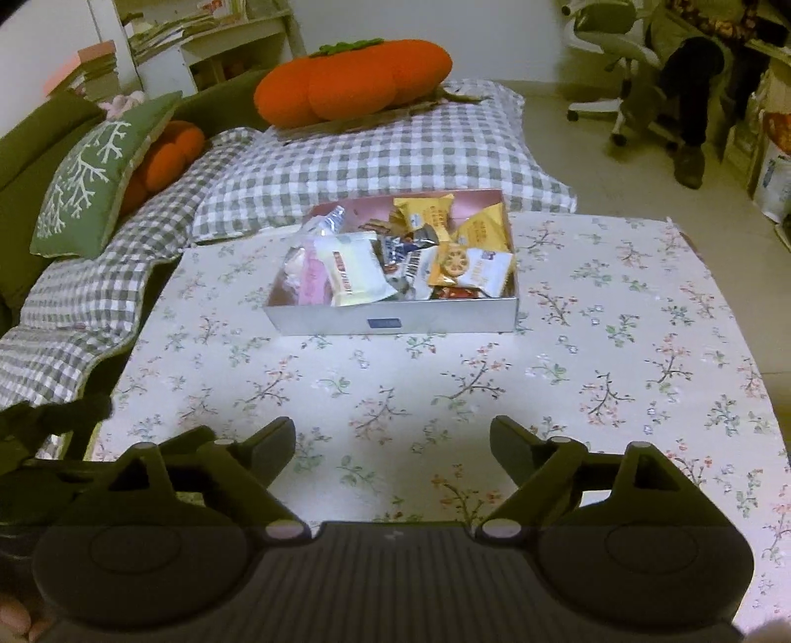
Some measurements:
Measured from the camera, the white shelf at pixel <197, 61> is 97.8cm away.
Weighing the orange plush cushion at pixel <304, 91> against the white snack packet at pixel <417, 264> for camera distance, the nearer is the white snack packet.
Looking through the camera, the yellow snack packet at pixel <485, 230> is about 35.8cm away.
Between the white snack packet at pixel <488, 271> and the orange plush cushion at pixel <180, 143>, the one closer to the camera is the white snack packet.
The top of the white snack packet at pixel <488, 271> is 6.0cm above the table.
